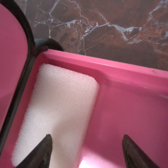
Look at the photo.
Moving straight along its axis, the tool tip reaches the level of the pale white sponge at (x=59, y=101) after 19 mm.
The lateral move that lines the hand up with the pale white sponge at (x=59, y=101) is 29 mm to the left.
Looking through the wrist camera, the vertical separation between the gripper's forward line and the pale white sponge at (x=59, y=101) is 28 mm up.
